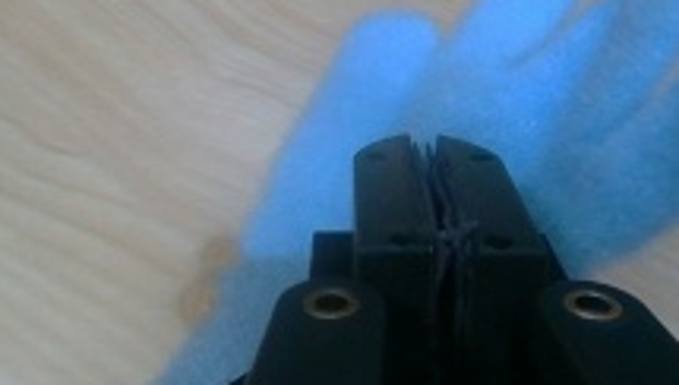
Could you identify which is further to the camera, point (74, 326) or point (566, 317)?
point (74, 326)

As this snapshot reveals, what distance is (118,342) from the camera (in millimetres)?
182

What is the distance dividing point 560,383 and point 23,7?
0.233 metres

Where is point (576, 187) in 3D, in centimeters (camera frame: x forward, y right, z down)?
(17.5, 6.1, -0.1)

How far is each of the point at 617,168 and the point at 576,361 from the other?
12.7 centimetres

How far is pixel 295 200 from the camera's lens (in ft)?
0.638

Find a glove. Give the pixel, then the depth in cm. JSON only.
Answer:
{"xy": [570, 105], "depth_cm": 18.8}

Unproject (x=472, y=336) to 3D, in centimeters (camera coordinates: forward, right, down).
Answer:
(7.9, 1.5, 1.6)

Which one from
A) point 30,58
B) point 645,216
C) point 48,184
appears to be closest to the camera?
point 645,216

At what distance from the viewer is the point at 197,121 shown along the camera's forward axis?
8.41 inches

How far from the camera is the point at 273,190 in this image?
0.200 meters

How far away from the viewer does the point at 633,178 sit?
179 millimetres

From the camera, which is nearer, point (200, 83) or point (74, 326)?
point (74, 326)

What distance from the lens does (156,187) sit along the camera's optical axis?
203 mm

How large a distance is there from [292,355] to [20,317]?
0.478 ft

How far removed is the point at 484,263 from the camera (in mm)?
77

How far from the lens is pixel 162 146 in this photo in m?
0.210

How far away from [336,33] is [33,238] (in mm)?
113
